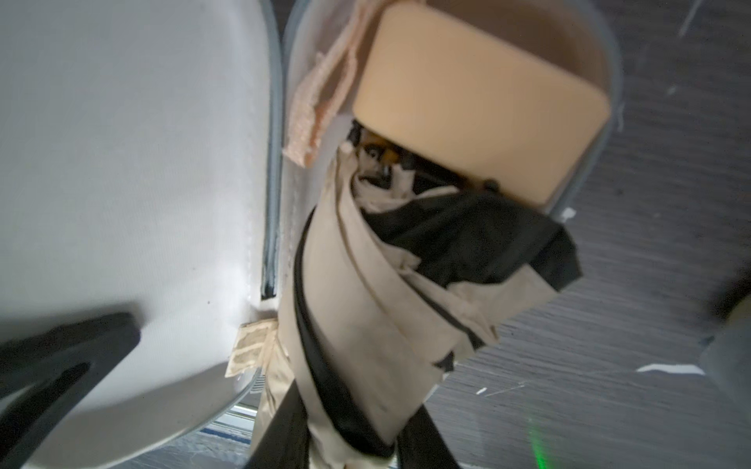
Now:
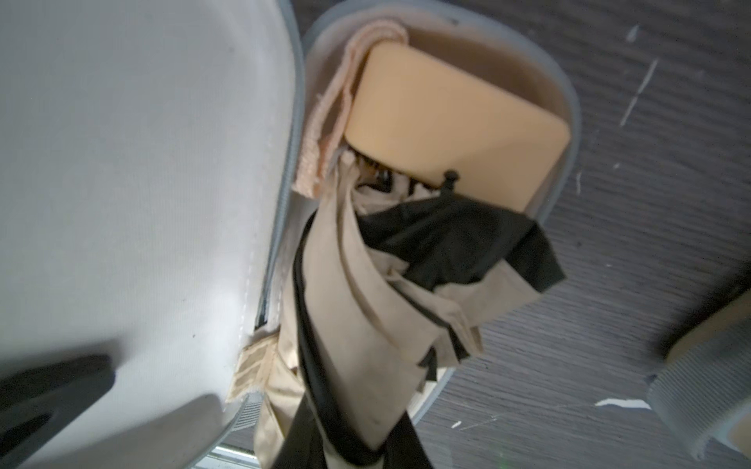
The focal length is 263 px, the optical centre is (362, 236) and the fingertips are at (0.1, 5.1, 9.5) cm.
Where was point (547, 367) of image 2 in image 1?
[581, 332]
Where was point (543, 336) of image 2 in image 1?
[577, 299]
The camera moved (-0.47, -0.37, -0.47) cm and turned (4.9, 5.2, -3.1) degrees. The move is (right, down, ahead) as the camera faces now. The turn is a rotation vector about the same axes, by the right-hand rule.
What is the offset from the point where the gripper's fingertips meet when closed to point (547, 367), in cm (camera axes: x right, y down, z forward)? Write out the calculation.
Match in image 1: (581, 332)
Lens distortion: small
Corrected for the turn = (581, 332) rotated by (-4.9, -5.2, 3.1) degrees = (544, 362)
Parallax in y = 362 − 367 = -5 px, too small to triangulate
Depth by eye ≈ 11.9 cm
Right of the camera ≈ 8.4 cm
Down from the camera ≈ 5.5 cm
From the fingertips = (right, down, depth) − fingertips = (8.4, 5.5, 11.9) − (0.1, 5.1, 9.5) = (8.3, 0.4, 2.4) cm
Between the fingers? no
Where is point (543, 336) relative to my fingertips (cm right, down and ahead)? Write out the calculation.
Match in image 1: (577, 299)
Lens distortion: small
Corrected for the turn = (577, 299) rotated by (-4.9, -5.2, 3.1) degrees = (541, 329)
Parallax in y = 329 − 336 = -7 px, too small to triangulate
Depth by eye ≈ 11.0 cm
Right of the camera ≈ 7.6 cm
Down from the camera ≈ 3.9 cm
From the fingertips = (right, down, depth) − fingertips = (7.6, 3.9, 11.0) − (0.1, 5.1, 9.5) = (7.5, -1.2, 1.5) cm
Between the fingers? no
